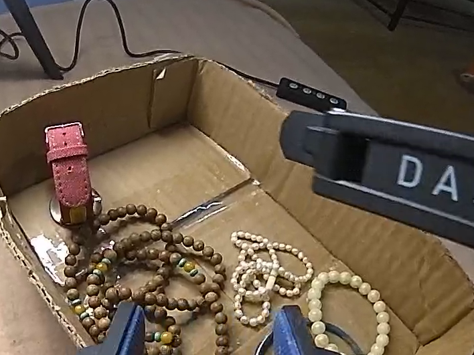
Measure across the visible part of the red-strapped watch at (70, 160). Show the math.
Actual span ≈ 5.6 cm
Opposite edges: (68, 123), (76, 225)
Span in the image = √((76 − 68)² + (225 − 123)²) = 102 px
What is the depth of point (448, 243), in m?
0.303
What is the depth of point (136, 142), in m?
0.298
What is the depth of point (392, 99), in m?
1.135
